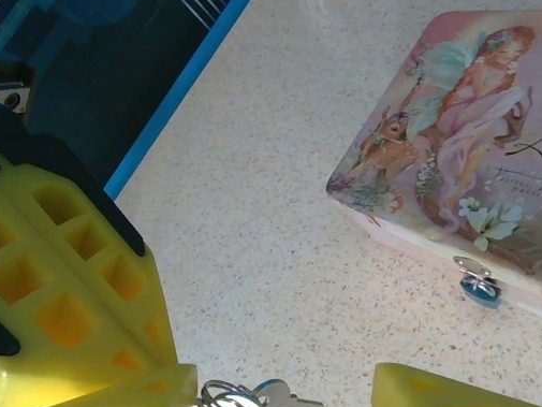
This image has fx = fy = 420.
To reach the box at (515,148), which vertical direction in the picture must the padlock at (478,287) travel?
up
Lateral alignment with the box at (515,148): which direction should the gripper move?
right
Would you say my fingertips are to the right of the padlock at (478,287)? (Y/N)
N.
